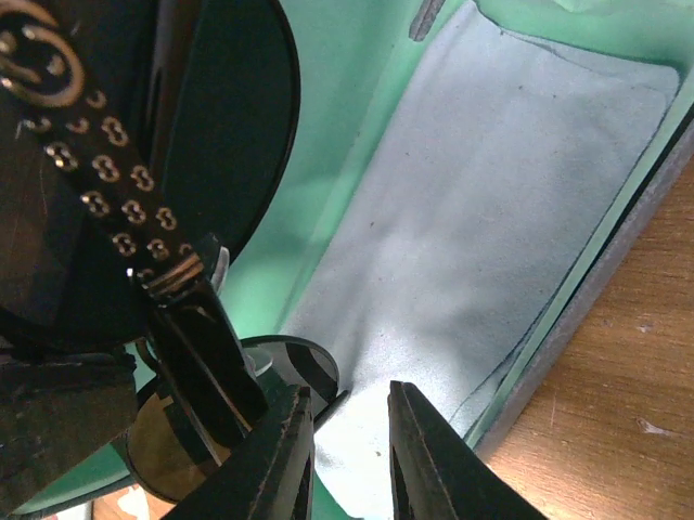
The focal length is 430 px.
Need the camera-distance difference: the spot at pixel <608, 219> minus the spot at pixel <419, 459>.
about 27 mm
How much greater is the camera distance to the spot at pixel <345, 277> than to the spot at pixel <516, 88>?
about 32 mm
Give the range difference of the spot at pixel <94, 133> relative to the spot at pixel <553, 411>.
about -49 mm
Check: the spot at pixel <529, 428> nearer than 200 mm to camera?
yes
